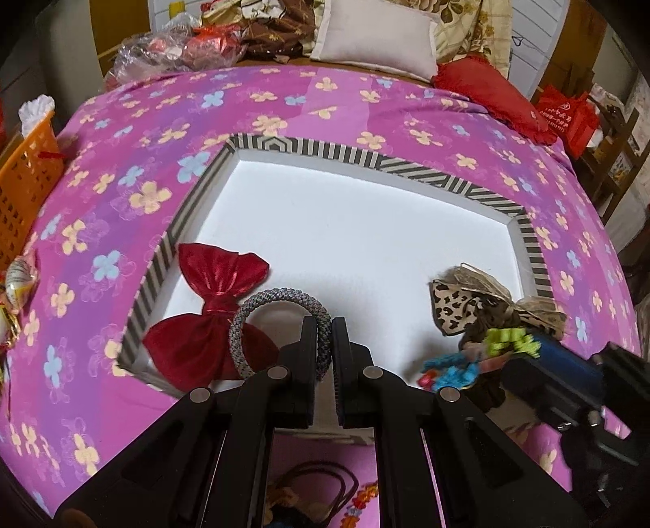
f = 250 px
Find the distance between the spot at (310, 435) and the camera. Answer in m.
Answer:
0.108 meters
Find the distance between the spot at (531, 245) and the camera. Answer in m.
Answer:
0.197 meters
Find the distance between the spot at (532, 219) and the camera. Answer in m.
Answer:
0.265 meters
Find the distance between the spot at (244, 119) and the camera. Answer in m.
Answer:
0.295 meters
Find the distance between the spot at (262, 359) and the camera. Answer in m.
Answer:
0.142 meters
